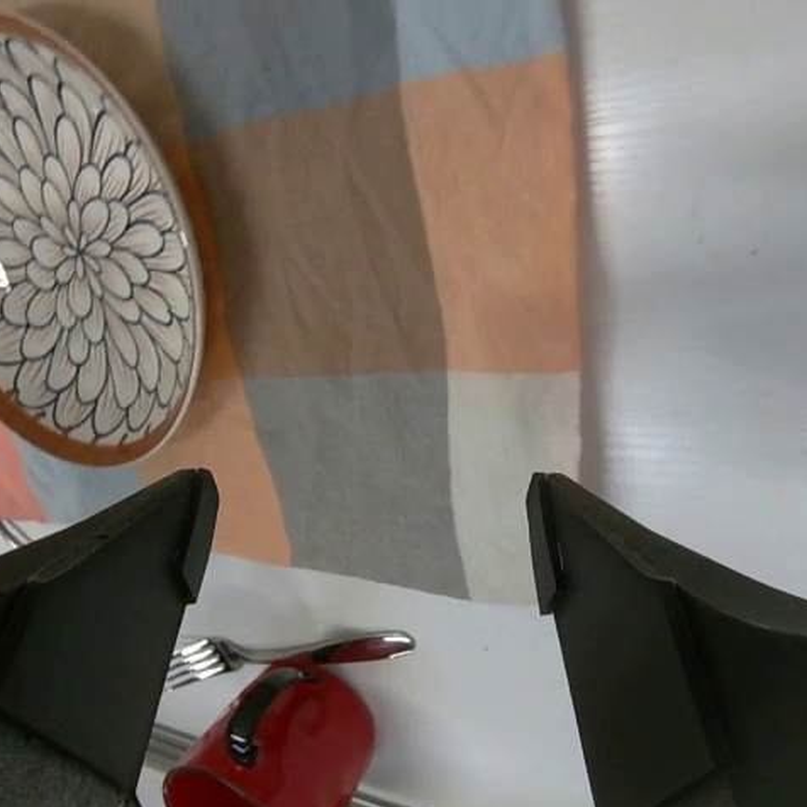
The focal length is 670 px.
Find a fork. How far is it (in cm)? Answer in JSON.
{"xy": [204, 660], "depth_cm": 43.1}
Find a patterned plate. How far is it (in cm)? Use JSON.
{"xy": [46, 246], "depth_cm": 33.2}
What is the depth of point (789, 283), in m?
0.203
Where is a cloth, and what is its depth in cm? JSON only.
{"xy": [370, 153], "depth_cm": 23.9}
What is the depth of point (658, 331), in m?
0.226
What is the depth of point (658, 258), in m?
0.217
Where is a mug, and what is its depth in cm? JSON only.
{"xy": [290, 746], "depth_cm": 33.2}
